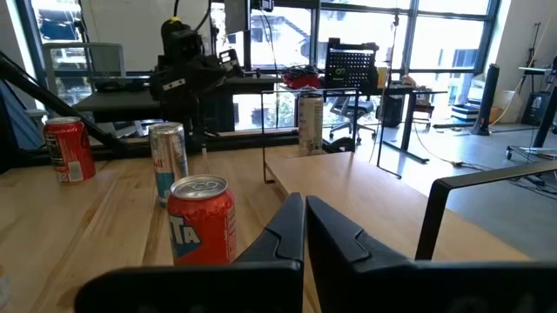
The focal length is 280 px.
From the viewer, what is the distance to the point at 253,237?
0.401m

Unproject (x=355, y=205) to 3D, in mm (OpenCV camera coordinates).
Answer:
(101, 67, 404)

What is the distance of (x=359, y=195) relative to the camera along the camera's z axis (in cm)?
43.6

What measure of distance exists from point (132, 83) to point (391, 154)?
9.358 ft

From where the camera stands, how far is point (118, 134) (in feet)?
3.050

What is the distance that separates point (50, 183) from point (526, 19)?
243.20 inches

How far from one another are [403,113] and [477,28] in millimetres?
2196

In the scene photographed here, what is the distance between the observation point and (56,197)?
1.631 ft

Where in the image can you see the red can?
[202, 216]

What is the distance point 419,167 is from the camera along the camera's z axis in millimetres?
2977

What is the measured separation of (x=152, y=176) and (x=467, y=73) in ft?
17.979

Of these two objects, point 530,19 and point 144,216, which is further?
point 530,19

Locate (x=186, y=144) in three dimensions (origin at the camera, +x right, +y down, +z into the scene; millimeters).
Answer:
(-250, -36, 723)

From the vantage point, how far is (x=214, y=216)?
214 mm

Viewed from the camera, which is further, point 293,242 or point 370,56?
point 370,56

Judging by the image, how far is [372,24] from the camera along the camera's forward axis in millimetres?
3746

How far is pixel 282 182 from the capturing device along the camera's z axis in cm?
47.4
